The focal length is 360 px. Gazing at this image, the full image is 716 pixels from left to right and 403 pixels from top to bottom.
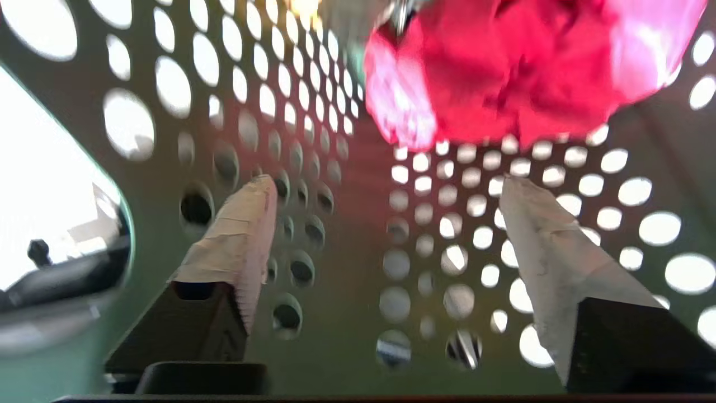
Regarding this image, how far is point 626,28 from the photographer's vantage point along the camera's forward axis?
0.197 meters

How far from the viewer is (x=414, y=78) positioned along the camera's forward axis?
243 mm

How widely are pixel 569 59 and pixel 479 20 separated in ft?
0.196

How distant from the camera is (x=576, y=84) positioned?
0.724 feet

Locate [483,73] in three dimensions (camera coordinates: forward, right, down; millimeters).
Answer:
(221, 77, -79)

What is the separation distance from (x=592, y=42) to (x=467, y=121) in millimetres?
81

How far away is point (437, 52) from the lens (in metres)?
0.228

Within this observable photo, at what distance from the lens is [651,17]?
0.192 meters

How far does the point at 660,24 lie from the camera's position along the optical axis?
194 millimetres

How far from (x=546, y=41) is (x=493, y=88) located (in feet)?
0.129

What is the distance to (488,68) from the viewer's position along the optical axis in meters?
0.219

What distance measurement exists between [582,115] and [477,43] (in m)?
0.078

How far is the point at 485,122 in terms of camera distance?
0.775ft

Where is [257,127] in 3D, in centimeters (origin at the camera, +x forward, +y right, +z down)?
(18.5, -5.2, -3.8)

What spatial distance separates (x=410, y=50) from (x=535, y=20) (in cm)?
7.4

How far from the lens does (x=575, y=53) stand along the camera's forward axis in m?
0.210

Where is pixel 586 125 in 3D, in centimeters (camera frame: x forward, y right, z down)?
(21.9, 14.0, -4.7)

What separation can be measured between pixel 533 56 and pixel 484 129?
5.1 cm
